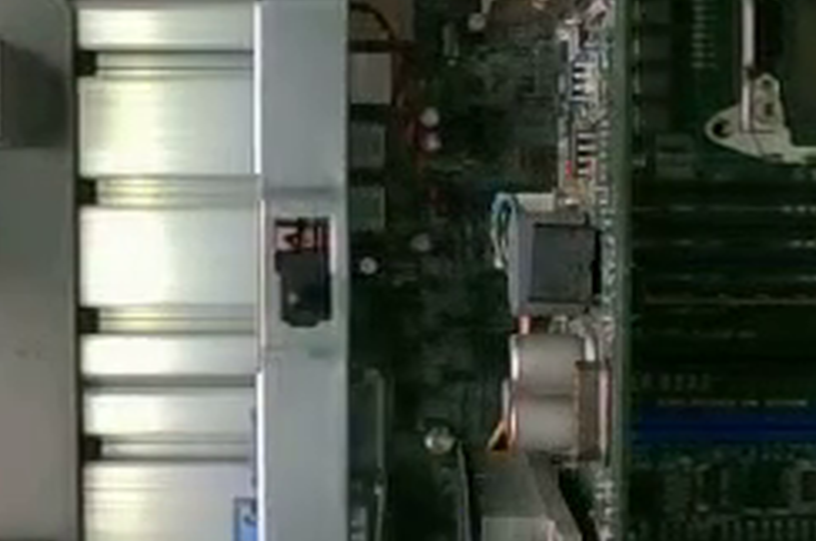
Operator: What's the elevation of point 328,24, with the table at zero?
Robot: 162 mm
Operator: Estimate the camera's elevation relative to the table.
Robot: 400 mm
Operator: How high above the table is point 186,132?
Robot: 0 mm
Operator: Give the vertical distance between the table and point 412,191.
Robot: 16 mm
